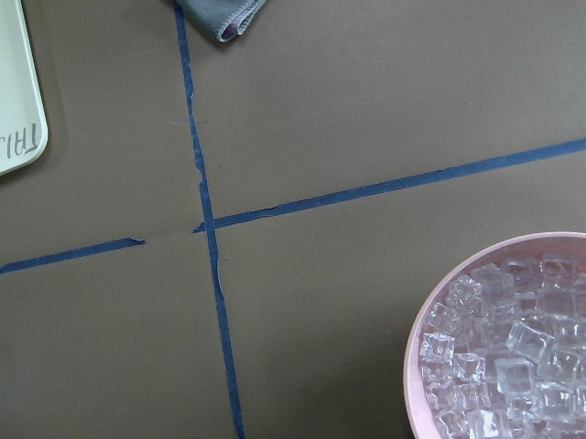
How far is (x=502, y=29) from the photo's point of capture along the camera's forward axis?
388 millimetres

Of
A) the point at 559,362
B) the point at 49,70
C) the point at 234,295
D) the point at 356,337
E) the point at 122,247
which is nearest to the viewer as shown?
the point at 559,362

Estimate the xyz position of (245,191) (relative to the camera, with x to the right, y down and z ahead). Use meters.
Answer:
(-0.049, -0.027, 0.429)

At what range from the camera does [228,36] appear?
1.441 feet

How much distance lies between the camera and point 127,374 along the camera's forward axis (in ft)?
1.444

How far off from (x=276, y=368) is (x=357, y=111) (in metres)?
0.261

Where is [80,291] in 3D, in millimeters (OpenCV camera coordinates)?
(-233, 80, 461)

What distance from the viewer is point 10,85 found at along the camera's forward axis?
504 millimetres

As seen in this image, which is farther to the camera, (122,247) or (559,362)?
(122,247)

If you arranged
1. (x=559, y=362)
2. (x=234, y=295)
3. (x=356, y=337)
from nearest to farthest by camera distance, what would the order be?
(x=559, y=362) → (x=356, y=337) → (x=234, y=295)

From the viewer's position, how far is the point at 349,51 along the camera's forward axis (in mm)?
418

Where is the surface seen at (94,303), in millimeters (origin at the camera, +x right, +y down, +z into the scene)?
(-214, 92, 455)

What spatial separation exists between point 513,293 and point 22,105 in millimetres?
551

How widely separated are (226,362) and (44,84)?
383 mm

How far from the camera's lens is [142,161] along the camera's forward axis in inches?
18.01

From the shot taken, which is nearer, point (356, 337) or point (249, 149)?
point (356, 337)

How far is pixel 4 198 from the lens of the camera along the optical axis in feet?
1.617

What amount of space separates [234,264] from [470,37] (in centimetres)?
31.1

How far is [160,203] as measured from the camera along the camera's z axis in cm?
44.8

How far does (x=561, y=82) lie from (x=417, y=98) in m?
0.124

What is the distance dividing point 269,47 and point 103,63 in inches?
7.67

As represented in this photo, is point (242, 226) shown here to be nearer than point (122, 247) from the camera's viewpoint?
Yes

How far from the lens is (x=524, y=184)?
14.66 inches
